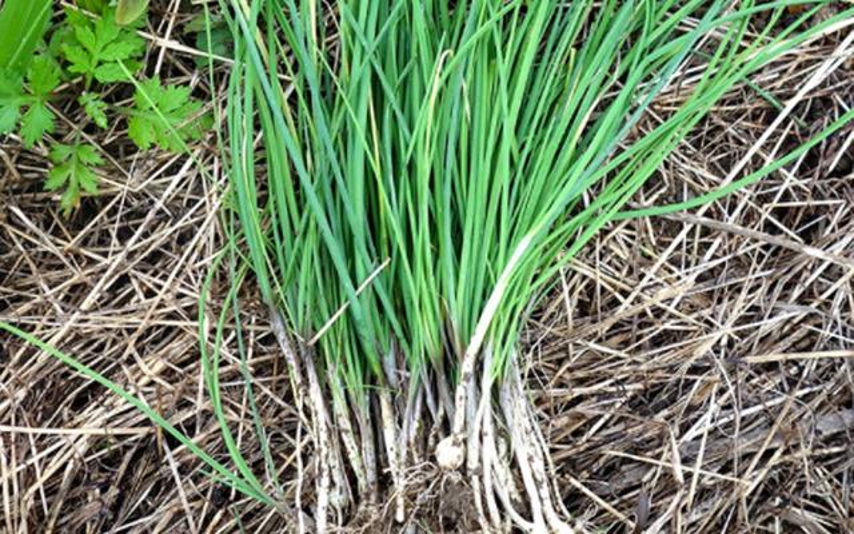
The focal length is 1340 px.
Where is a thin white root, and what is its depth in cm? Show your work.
Location: (392, 451)
Opposite edges: (383, 390), (402, 522)
Apparent size = sqrt((402 - 383)^2 + (522 - 390)^2) = 133 px
Physical size: about 5.0 cm
Depth = focal length * physical size / apparent size = 1340 * 5.0 / 133 = 50.4 cm
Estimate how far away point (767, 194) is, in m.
0.545
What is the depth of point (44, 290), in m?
0.542
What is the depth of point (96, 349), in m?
0.541
